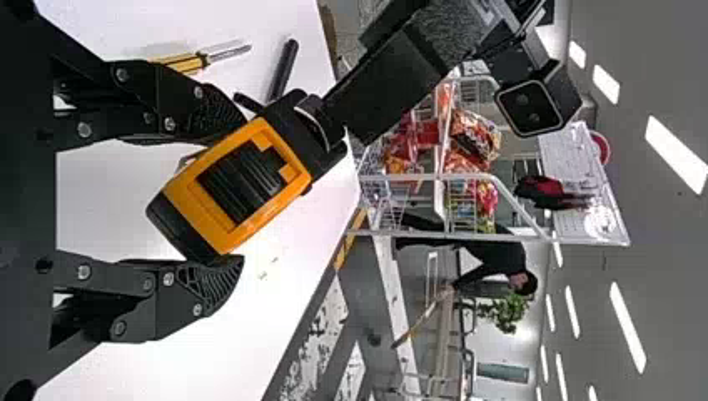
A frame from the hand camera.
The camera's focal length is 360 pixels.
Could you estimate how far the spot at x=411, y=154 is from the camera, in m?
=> 1.531 metres
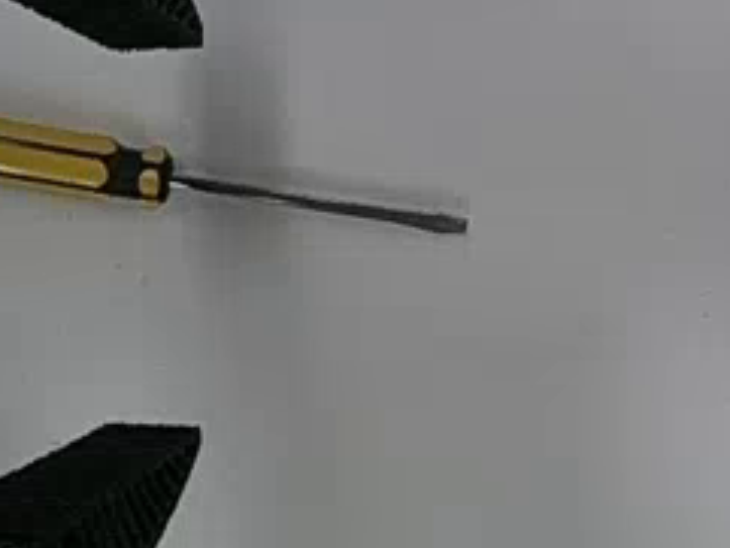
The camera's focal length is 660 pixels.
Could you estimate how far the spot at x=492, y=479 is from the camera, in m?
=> 0.270 metres
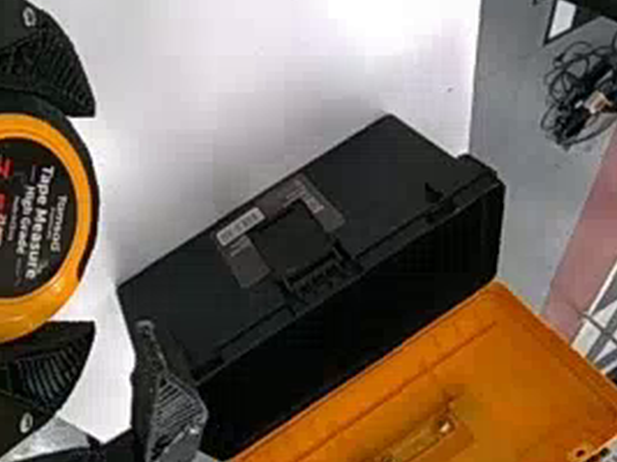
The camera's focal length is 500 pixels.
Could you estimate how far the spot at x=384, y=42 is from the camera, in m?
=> 0.464 metres
